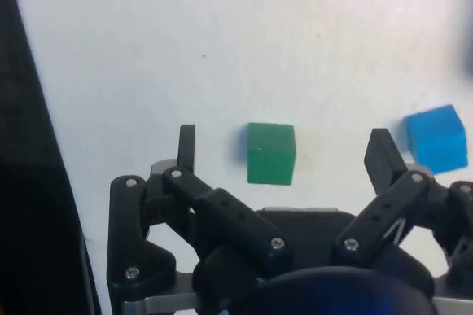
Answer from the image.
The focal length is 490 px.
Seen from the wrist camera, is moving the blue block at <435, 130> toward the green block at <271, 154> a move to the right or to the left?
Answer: Left.
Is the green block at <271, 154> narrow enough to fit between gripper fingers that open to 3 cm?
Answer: No.
